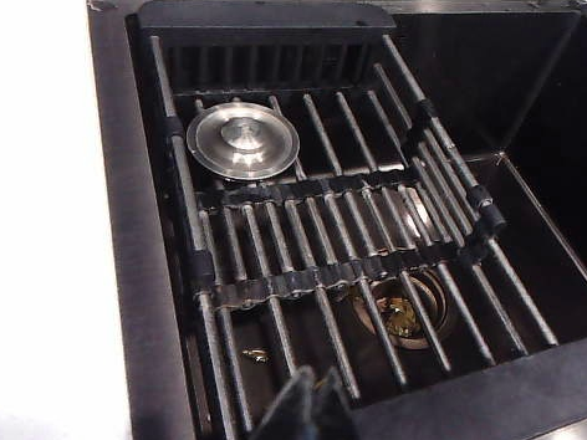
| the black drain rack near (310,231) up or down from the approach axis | down |
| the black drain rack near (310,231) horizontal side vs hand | left |
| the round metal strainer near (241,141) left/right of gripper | left |
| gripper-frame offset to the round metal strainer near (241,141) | left 9.5 cm / down 11.4 cm / forward 32.7 cm |
